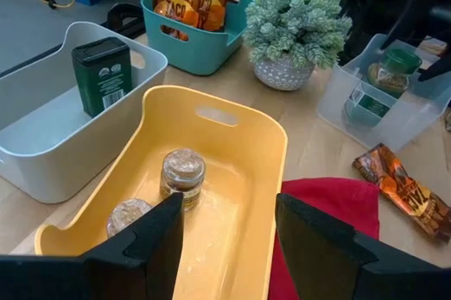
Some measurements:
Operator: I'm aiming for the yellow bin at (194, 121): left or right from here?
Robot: left
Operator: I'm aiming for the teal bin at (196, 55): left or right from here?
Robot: left
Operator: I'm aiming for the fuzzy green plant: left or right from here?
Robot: right
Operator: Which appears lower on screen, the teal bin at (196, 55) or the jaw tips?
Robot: the jaw tips
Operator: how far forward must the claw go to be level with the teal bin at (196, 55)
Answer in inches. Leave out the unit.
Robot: 13.3
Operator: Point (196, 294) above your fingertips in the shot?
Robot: no
